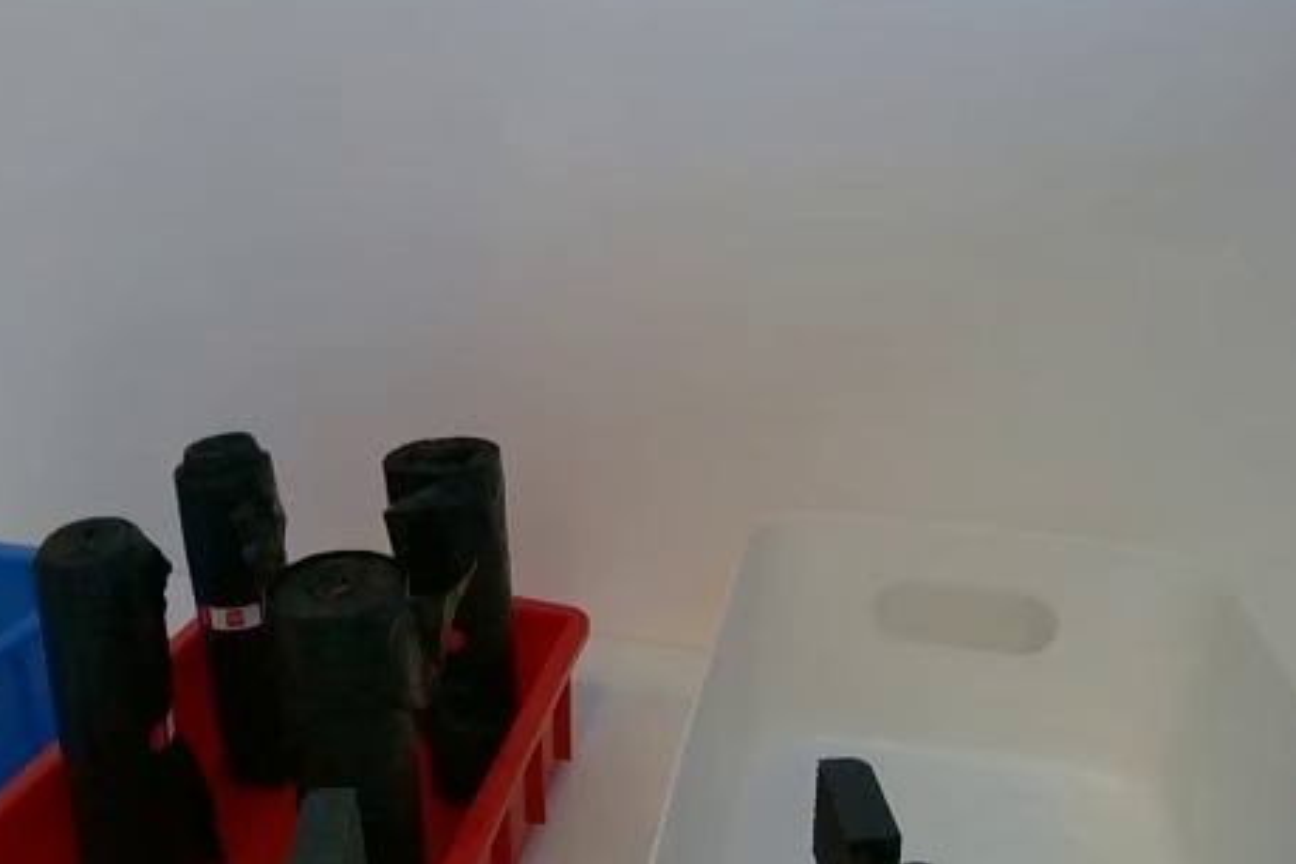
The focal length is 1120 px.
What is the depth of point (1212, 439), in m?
0.500
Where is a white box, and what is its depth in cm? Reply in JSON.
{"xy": [1071, 715], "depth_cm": 49.8}
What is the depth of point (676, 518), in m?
0.596
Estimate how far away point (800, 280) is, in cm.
52.1
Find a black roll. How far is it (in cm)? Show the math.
Position in the image: (145, 814)
Endpoints: (59, 738), (170, 717)
Size in pixels = sqrt((170 - 59)**2 + (738 - 717)**2) = 113 px
Real size ~ 3.6 cm
Depth = focal length * real size / size in pixels = 1120 * 3.6 / 113 = 35.7 cm
